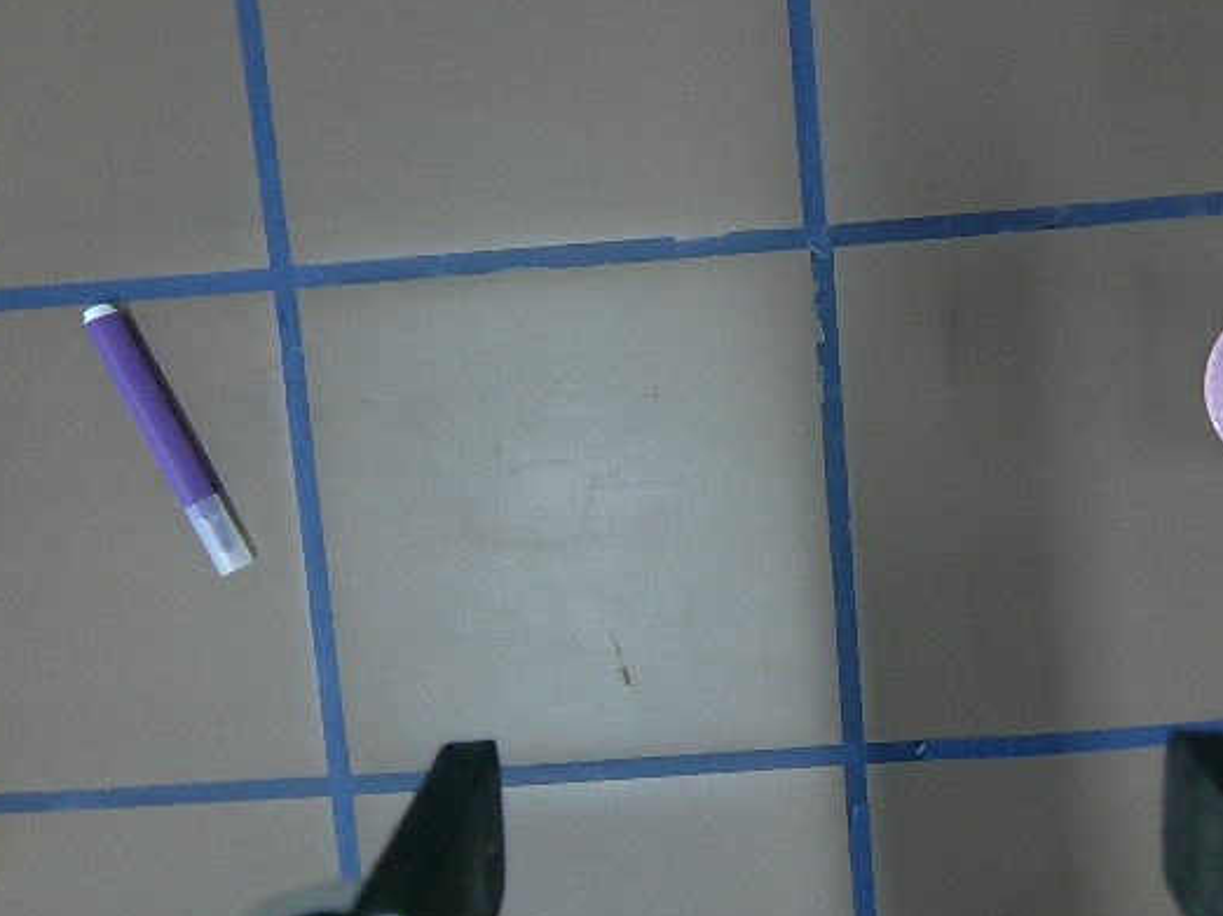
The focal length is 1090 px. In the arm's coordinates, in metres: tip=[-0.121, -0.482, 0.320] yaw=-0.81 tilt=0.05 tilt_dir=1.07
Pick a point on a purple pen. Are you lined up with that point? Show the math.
Purple pen: at (130, 366)
Spot straight below the gripper: (787, 448)
Offset right in the image ≈ -0.295 m
Offset up in the image ≈ 0.044 m
Image right, in the arm's axes = (cos(yaw), sin(yaw)) = (cos(-0.81), sin(-0.81)) = (0.689, -0.724)
Image up, in the arm's axes = (-sin(yaw), cos(yaw)) = (0.724, 0.689)
Move = offset right * image right + offset up * image up = -0.295 * (0.689, -0.724) + 0.044 * (0.724, 0.689) = (-0.171, 0.244) m
Target = tip + move = (-0.121, -0.482) + (-0.171, 0.244) = (-0.292, -0.238) m
Length of the move = sqrt((-0.171)^2 + 0.244^2) = 0.298 m
Lined up (within 0.02 m)? 0.298 >= 0.02, so no
